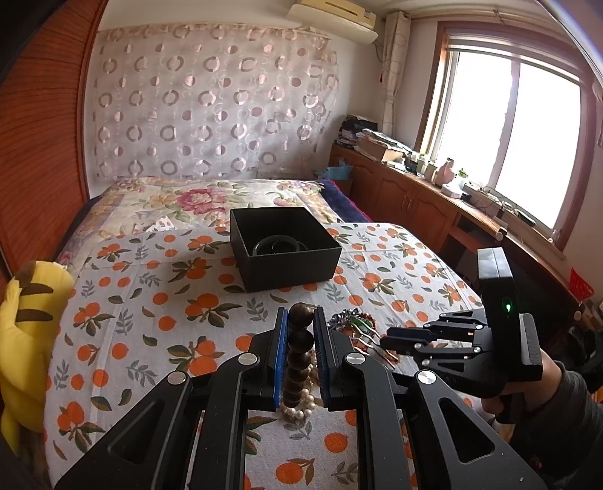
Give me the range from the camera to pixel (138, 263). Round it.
29 cm

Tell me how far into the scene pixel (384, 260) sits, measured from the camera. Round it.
41 cm

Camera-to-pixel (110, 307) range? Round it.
21 cm

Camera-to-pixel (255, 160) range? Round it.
204 cm

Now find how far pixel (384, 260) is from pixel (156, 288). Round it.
38 cm

